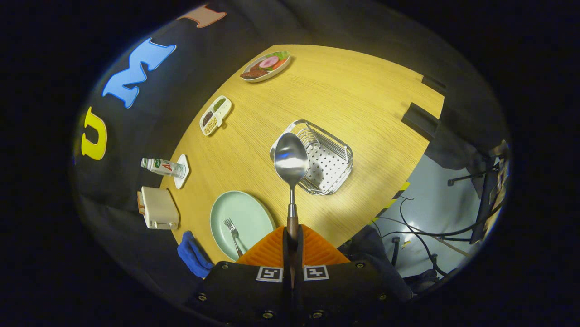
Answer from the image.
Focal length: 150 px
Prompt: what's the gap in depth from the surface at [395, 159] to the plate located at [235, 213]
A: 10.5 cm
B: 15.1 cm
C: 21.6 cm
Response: A

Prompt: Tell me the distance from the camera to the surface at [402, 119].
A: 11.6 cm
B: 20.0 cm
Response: B

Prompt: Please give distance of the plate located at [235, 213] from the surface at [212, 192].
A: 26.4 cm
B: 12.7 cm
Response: B

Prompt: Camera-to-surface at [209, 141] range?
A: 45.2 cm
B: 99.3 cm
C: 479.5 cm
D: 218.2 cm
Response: A

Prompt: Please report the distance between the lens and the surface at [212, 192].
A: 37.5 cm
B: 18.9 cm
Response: A

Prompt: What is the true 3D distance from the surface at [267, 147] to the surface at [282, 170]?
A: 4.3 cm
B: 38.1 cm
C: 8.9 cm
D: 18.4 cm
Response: D

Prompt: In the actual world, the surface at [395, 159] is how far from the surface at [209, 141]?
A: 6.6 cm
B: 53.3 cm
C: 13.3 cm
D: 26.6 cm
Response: B

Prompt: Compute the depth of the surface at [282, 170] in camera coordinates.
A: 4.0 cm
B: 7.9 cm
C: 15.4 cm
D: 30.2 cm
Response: C

